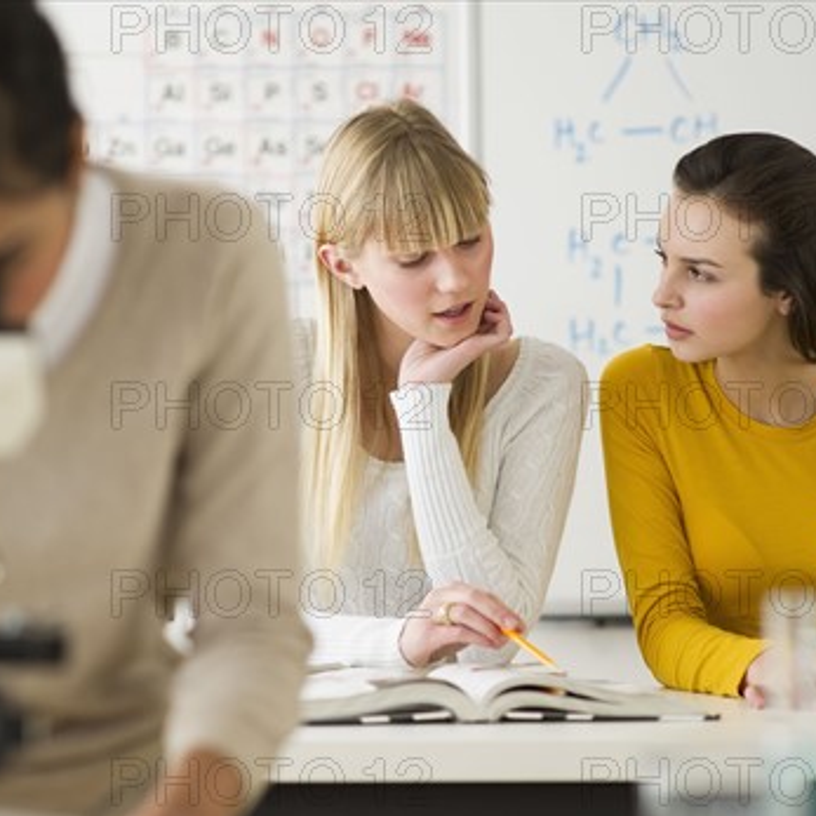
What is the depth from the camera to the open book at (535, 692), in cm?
260.9
